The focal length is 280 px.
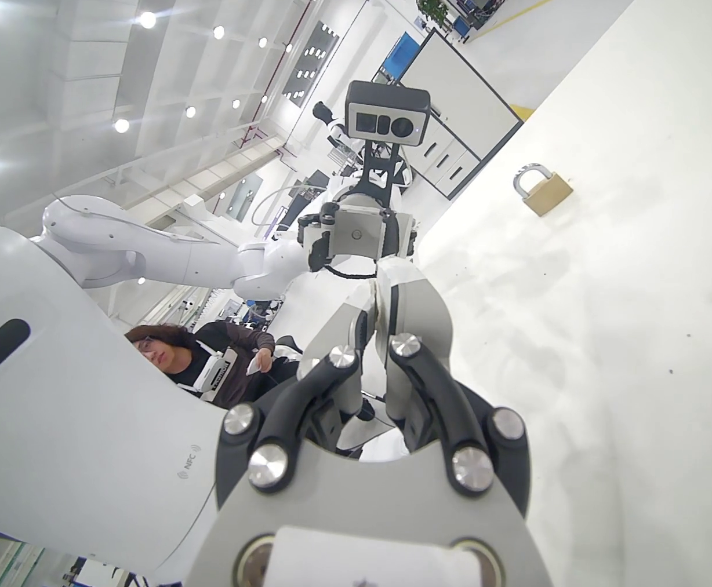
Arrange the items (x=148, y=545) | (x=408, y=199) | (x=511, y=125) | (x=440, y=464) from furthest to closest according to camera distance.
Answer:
1. (x=408, y=199)
2. (x=511, y=125)
3. (x=148, y=545)
4. (x=440, y=464)

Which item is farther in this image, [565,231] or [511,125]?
[511,125]

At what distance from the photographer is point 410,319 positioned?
108mm

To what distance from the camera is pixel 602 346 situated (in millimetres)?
194

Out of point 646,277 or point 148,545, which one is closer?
point 646,277

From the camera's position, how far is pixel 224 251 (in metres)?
0.528

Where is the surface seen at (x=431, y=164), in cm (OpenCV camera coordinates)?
(63.6, -109.6, 226.7)

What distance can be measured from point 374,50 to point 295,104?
2072 millimetres

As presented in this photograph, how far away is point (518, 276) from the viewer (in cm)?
30.6

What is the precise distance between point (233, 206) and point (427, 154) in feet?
18.395

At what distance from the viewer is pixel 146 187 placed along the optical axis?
5.078 meters

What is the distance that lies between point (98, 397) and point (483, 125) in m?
2.579

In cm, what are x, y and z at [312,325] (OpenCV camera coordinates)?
(-58.4, 41.1, 377.3)

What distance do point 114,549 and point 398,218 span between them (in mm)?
462

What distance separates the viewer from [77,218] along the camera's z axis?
388mm

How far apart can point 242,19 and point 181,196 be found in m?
3.586

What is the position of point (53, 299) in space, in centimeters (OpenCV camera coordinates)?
(-36.4, 0.9, 30.9)

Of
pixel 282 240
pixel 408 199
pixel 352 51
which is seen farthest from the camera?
pixel 352 51

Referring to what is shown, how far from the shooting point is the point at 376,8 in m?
5.268

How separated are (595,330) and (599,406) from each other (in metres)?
0.058

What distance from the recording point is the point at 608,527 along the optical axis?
0.142 m

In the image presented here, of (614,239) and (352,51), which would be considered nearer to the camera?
(614,239)

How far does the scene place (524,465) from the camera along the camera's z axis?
0.071 meters
